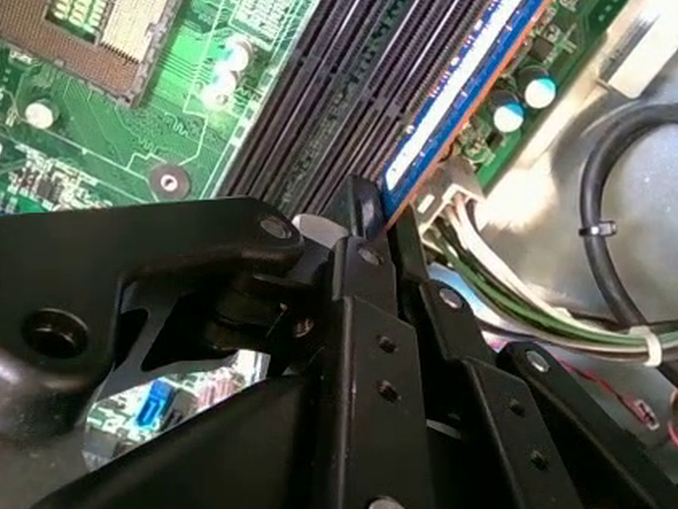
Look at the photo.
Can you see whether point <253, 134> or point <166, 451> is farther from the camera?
point <253, 134>

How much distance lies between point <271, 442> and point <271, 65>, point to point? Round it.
5 inches

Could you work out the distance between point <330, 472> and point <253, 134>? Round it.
5 inches

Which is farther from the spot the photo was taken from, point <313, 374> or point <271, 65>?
point <271, 65>

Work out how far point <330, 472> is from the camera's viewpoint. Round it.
3 inches

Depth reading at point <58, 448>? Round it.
3 inches

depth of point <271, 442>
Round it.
3 inches

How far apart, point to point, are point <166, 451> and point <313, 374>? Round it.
1 inch

